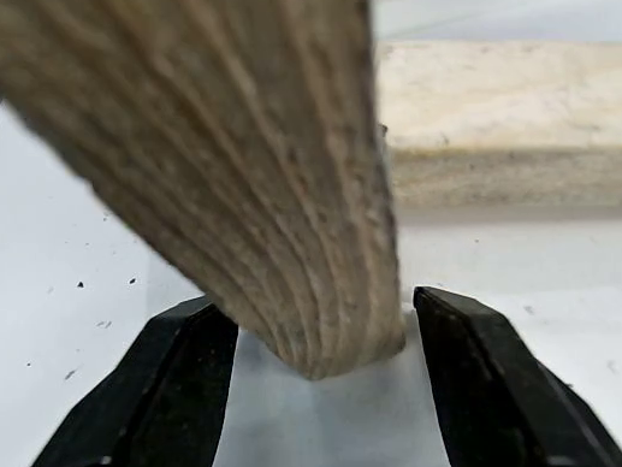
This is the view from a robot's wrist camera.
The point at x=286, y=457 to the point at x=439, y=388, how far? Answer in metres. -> About 0.040 m.
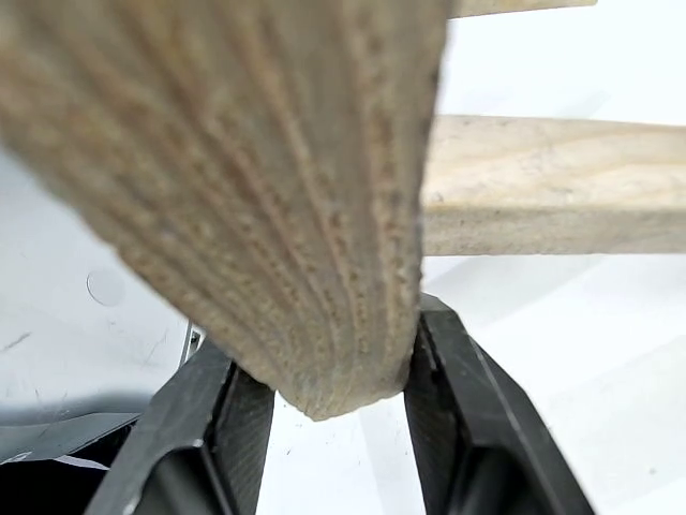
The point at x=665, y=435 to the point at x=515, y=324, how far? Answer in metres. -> About 0.070 m.
